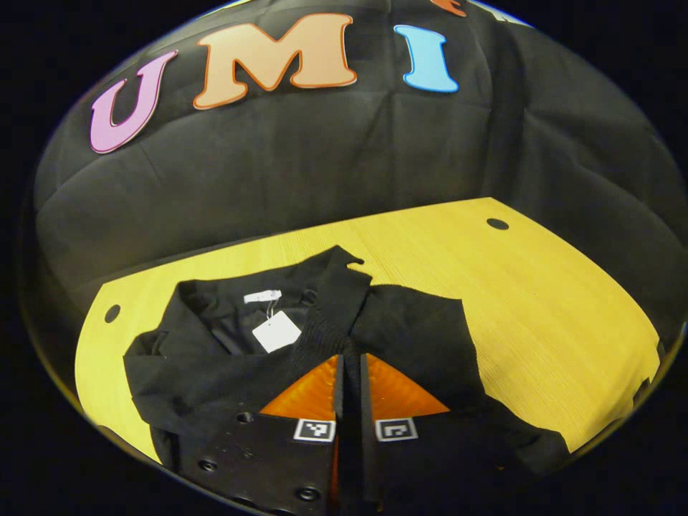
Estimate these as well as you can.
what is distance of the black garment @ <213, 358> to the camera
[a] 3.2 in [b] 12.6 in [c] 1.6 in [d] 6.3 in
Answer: d
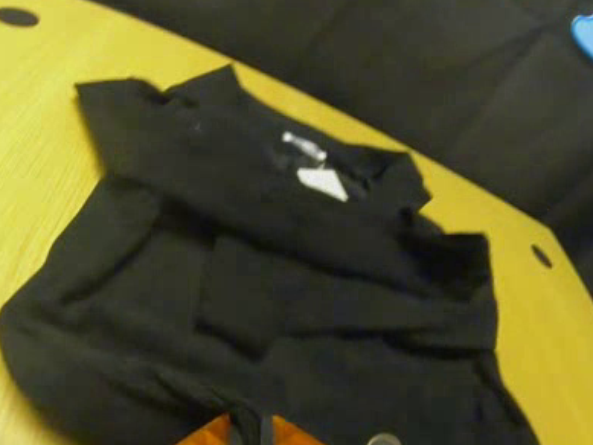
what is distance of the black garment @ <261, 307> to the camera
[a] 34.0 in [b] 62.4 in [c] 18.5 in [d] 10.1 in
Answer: d
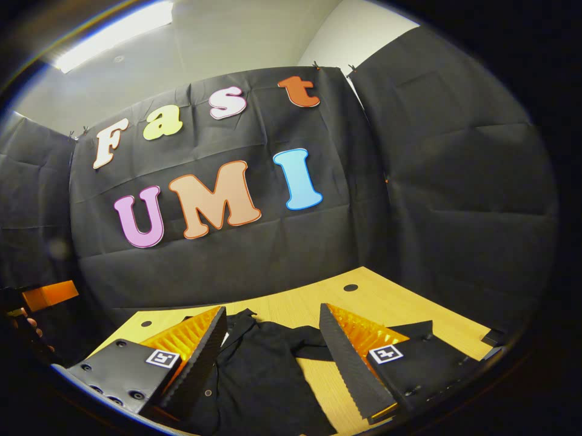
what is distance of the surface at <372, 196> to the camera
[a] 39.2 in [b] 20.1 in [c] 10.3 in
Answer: a
